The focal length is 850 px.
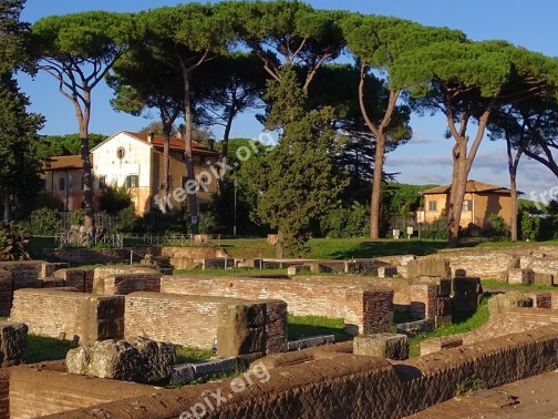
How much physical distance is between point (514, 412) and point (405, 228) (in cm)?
4368

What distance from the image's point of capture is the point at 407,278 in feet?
57.8

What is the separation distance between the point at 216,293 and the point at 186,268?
904cm

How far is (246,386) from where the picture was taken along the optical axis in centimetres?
533

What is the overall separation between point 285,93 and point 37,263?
17.9m

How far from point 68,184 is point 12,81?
17560 mm

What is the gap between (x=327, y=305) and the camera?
14173mm

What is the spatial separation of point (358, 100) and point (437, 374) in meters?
35.5

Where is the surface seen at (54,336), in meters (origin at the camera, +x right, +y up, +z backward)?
(-3.26, -1.85, -12.26)

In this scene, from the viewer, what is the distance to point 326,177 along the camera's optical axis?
94.3 feet

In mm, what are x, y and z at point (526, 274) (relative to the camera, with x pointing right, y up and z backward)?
(6070, -1591, -21195)

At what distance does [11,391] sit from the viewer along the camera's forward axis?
6427mm

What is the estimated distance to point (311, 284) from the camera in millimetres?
14616

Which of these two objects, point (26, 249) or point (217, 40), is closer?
point (26, 249)

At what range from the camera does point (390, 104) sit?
38040 mm

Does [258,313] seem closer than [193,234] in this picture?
Yes

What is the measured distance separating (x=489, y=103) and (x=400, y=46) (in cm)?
451

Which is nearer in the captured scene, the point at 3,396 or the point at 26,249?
the point at 3,396

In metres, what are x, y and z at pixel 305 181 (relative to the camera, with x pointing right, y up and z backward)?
(0.87, 0.95, -28.71)

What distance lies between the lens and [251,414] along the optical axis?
204 inches

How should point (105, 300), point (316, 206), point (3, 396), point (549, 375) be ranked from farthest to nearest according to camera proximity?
point (316, 206), point (105, 300), point (549, 375), point (3, 396)

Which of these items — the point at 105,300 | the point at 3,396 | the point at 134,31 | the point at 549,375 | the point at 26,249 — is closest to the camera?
the point at 3,396

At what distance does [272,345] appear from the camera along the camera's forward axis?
35.4 feet
